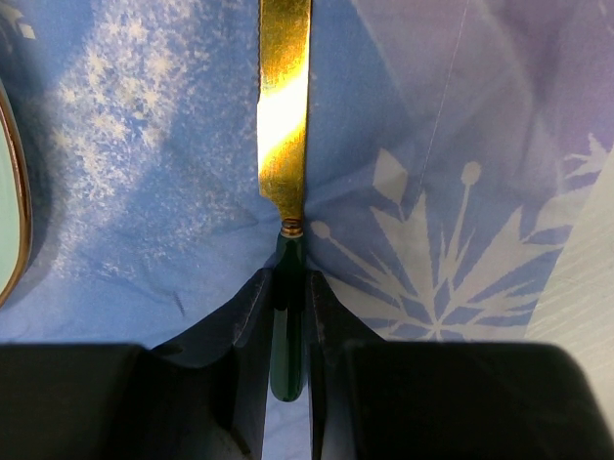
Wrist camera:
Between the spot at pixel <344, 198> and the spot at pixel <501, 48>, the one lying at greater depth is the spot at pixel <344, 198>.
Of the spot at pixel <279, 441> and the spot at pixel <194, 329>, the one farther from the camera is the spot at pixel <279, 441>.
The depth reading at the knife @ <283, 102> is 11.8 centimeters.
